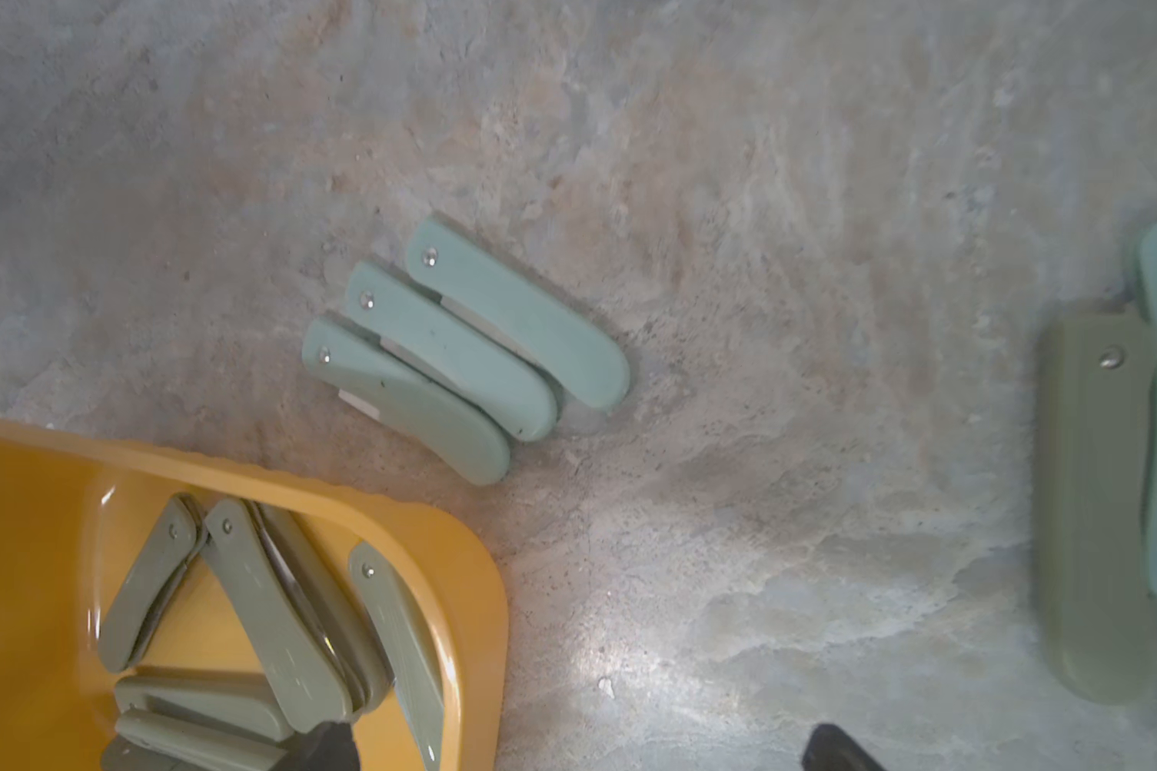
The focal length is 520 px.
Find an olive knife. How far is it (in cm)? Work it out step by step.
Pixel: (1097, 504)
Endpoints: (1088, 698), (1097, 312)
Size in pixels = sqrt((1097 - 1088)**2 + (698 - 312)**2) = 386 px
Actual size ~ 10.0 cm
Distance = focal length * actual size / size in pixels = 520 * 10.0 / 386 = 13.5 cm
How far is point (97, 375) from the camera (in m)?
0.262
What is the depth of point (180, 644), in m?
0.246
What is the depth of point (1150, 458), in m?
0.139
